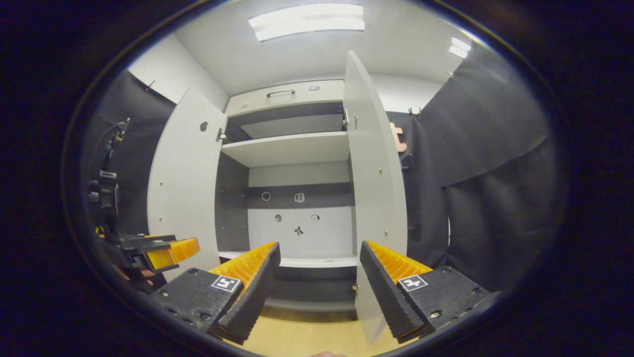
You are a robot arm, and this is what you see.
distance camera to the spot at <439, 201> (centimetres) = 79
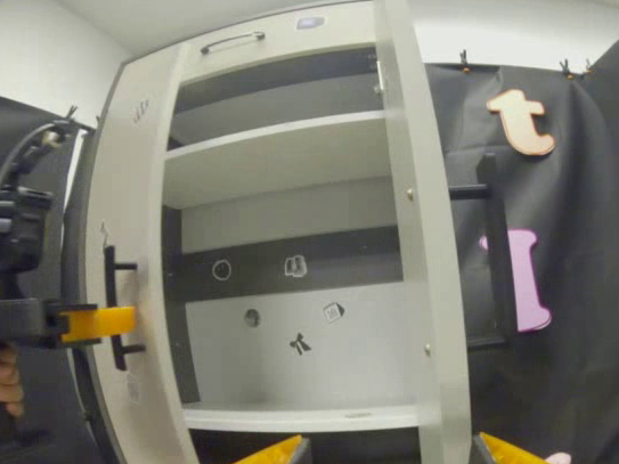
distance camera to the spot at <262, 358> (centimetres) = 68
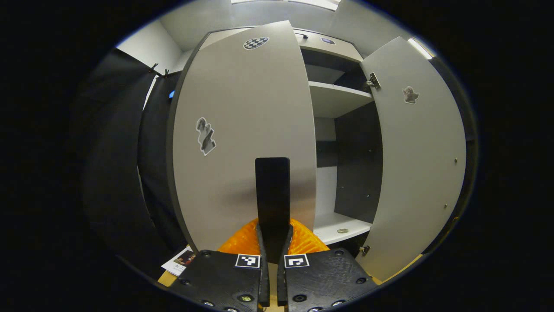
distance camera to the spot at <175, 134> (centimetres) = 18
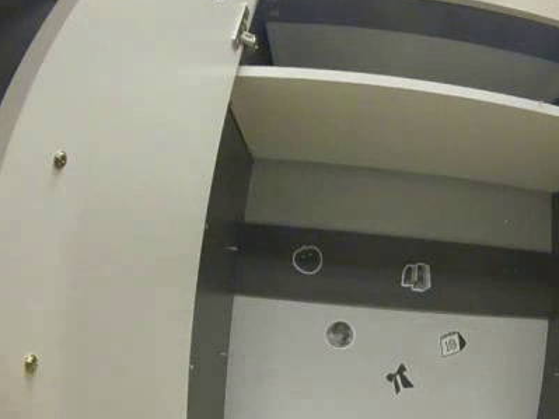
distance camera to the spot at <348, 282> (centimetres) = 67
